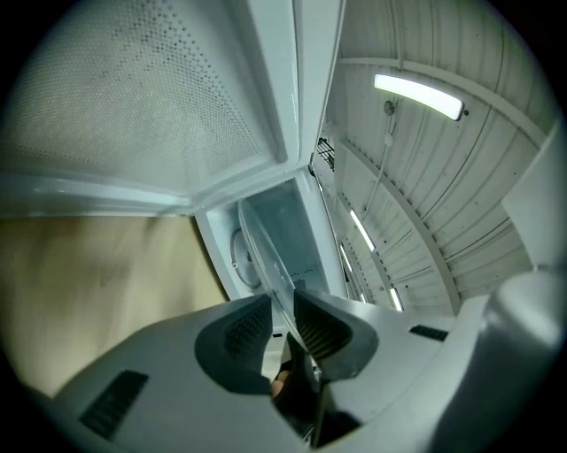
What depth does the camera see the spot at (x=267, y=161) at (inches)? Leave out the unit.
6.3
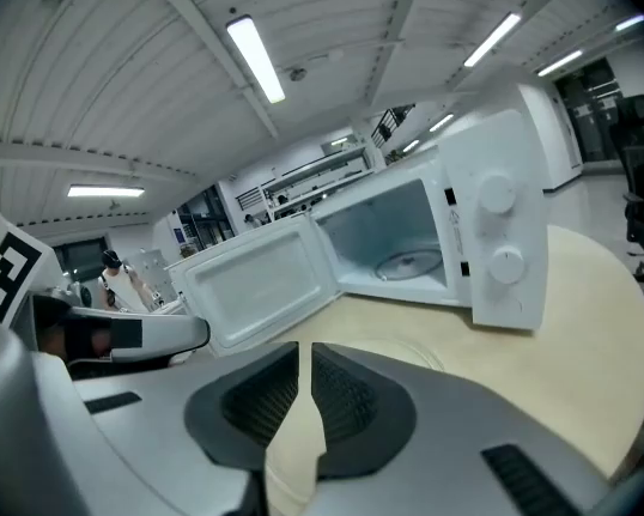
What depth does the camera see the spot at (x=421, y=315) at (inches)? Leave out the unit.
12.2
